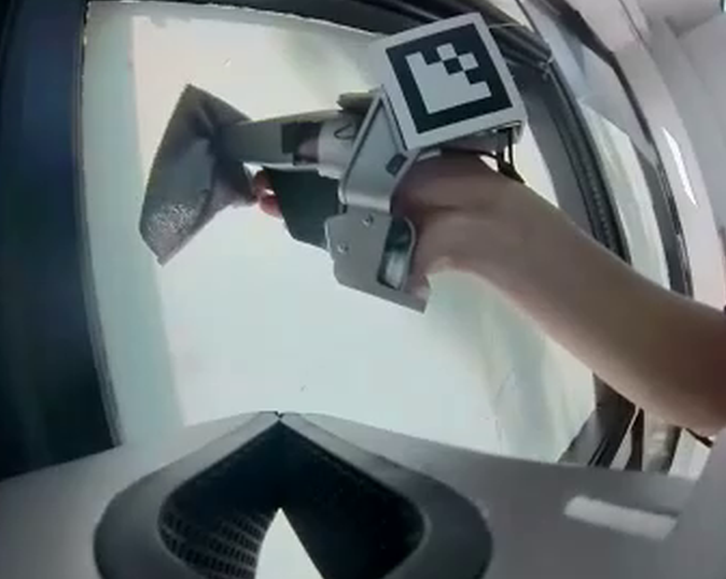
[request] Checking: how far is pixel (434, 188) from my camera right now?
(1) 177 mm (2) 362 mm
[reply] (1)
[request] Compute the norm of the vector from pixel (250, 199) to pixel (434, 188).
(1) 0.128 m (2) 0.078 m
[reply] (1)
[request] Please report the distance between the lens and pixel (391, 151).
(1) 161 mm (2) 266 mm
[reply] (1)
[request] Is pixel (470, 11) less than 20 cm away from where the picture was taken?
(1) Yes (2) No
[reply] (2)
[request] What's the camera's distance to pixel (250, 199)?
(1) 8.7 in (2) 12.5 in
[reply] (1)
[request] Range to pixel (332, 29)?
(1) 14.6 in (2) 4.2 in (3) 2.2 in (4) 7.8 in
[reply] (1)
